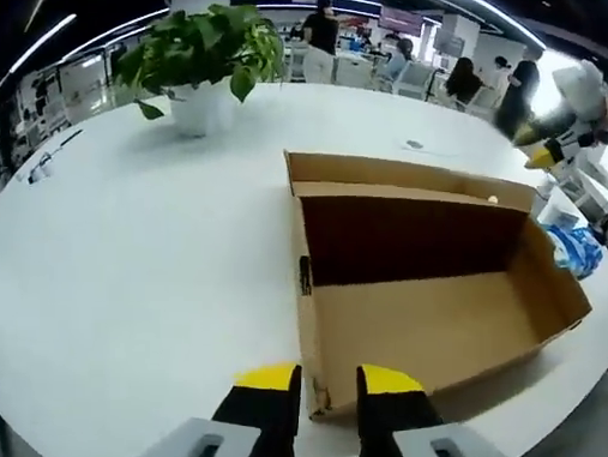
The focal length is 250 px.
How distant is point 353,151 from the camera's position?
1.522 ft

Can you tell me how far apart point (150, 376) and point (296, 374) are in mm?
166

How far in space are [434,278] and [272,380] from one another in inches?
9.10

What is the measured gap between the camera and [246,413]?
6.4 cm

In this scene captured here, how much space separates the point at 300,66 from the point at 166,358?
3106mm

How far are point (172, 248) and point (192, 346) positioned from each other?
0.409 feet

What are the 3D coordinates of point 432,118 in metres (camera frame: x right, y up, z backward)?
(0.439, 0.401, -0.748)

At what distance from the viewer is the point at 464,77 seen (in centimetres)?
209.6

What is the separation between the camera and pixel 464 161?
512 millimetres

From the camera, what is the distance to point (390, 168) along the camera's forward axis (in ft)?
1.148

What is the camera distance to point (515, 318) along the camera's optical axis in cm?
21.0

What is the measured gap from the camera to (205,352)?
0.188 m

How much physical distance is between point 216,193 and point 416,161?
0.381 m

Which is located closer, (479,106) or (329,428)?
(329,428)

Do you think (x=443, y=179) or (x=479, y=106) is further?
(x=479, y=106)

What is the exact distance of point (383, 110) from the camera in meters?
0.713

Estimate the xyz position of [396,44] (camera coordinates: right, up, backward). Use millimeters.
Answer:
(958, 2106, -2156)

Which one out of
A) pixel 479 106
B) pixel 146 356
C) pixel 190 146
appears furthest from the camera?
pixel 479 106

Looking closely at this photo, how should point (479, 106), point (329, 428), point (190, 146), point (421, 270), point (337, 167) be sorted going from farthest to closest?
point (479, 106), point (190, 146), point (337, 167), point (421, 270), point (329, 428)

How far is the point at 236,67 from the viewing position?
0.360 m

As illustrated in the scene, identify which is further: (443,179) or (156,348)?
(443,179)

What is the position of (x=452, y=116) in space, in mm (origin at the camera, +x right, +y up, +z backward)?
(599, 481, -845)

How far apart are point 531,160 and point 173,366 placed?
490mm
